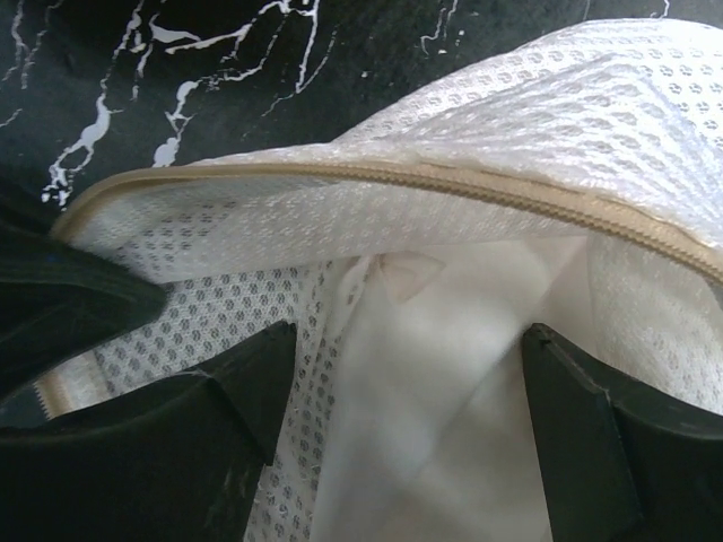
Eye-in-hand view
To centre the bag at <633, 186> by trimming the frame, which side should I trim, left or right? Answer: left
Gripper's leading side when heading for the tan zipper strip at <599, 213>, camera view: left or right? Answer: right
